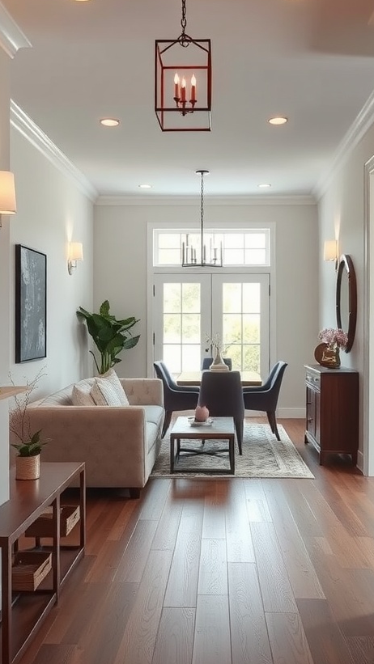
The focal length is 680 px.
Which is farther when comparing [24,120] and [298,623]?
[24,120]

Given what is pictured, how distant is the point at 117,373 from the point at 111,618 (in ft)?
20.5

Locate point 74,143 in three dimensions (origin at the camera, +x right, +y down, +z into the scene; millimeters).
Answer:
(-1041, -1750, 6311)

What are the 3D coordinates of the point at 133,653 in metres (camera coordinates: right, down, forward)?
(-0.21, 1.26, 2.65)

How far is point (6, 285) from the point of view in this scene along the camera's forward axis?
3.38 m

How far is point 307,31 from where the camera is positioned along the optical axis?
12.6 ft

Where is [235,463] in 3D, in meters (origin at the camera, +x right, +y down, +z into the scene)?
(0.43, 1.18, 6.11)

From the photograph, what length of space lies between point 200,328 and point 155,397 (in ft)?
7.11

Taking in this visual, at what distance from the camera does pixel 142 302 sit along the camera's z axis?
9.13 meters

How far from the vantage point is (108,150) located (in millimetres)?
6579

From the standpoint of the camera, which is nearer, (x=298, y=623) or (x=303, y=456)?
(x=298, y=623)

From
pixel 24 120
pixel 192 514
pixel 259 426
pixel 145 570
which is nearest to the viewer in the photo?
pixel 145 570

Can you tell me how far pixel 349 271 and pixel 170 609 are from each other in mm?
3979

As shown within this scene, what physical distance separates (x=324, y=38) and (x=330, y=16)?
1.00 feet

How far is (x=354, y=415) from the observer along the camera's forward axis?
6.02m

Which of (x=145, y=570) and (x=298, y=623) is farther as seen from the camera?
(x=145, y=570)

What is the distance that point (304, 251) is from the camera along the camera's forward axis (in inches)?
359

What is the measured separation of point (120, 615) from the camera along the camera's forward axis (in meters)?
3.00

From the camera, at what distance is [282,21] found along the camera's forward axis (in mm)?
3697

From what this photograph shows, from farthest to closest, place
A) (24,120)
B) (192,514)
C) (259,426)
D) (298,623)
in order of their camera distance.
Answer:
(259,426)
(24,120)
(192,514)
(298,623)

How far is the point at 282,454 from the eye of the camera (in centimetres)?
661

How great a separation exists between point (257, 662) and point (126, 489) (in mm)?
2807

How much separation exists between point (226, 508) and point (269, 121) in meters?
3.16
